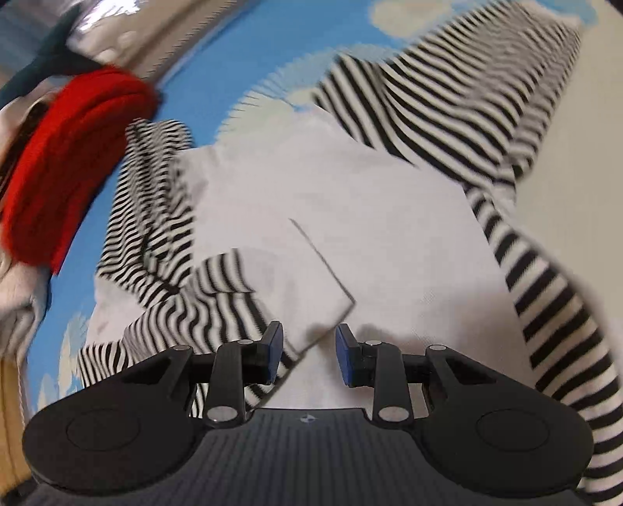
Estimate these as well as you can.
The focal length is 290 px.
Prompt: Quick one: how much further out is the spot at x=136, y=242 than the spot at x=341, y=291?
Response: By about 15.3 centimetres.

Prompt: Give the depth of the spot at x=136, y=225 relative to the camera.
Response: Its depth is about 37.0 centimetres.

Prompt: Find the distance between the spot at x=99, y=77 and the camera.
Response: About 47.4 centimetres.

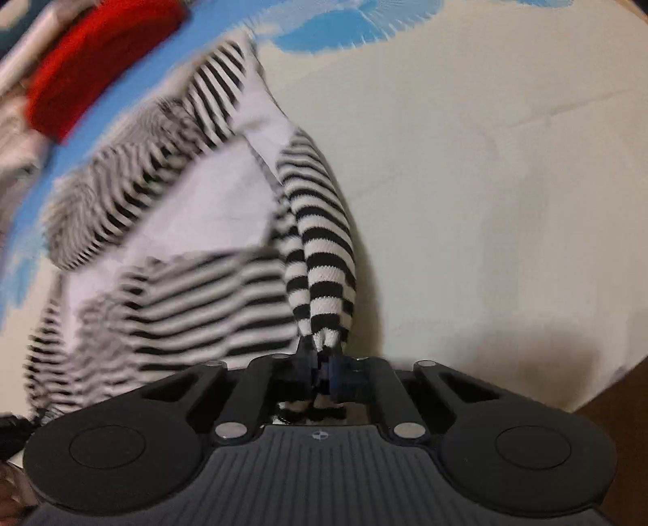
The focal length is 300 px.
Prompt: Give the depth of the spot at x=450, y=43 relative to the camera.
Response: Its depth is about 22.9 centimetres.

Prompt: Find the distance between the spot at x=342, y=111 and the camera.
Response: About 24.2 centimetres.

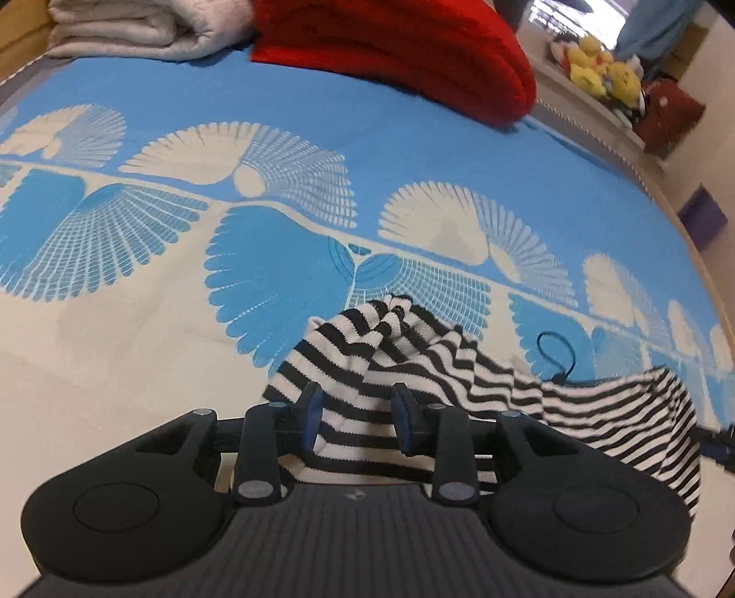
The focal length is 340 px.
Prompt: Give the depth of the spot at x=617, y=216 relative to the camera.
Response: Its depth is about 58.5 centimetres.

Prompt: Find the distance between the spot at x=447, y=42 and the camera.
Response: About 43.5 centimetres.

